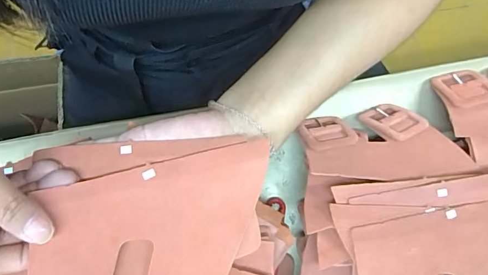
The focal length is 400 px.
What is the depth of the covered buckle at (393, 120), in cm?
38.4
